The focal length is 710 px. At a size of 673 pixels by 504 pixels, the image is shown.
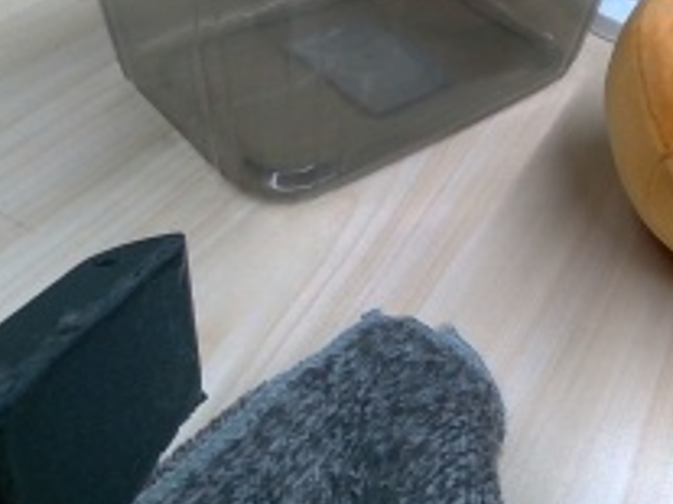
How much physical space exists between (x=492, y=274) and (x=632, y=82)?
3.29 inches

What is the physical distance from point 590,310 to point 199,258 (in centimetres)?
13.9

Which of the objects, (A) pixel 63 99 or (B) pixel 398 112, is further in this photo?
(A) pixel 63 99

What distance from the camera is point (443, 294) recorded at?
0.248 meters

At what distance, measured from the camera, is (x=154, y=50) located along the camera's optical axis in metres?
0.272

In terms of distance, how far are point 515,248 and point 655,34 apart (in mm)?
92

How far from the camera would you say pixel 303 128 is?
248 mm

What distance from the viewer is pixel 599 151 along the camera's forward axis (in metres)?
0.302

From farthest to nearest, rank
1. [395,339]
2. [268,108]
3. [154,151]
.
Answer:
[154,151], [268,108], [395,339]

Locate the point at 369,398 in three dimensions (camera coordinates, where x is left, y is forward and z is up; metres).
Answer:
(-0.010, 0.200, -0.041)

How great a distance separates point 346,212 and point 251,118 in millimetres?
53

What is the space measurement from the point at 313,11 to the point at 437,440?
0.128 m

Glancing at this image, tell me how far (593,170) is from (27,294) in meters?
0.219

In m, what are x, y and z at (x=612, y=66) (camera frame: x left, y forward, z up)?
(-0.098, 0.236, 0.066)

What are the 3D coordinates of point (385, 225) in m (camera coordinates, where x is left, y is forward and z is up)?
(-0.019, 0.269, 0.010)

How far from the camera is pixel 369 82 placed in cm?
24.9

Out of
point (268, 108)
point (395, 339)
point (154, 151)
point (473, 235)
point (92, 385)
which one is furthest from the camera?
point (154, 151)

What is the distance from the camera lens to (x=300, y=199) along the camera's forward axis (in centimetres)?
27.6

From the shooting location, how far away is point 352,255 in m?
0.259

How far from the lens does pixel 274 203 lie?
0.276m

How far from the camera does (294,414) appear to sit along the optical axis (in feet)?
0.637

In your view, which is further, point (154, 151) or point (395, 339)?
point (154, 151)
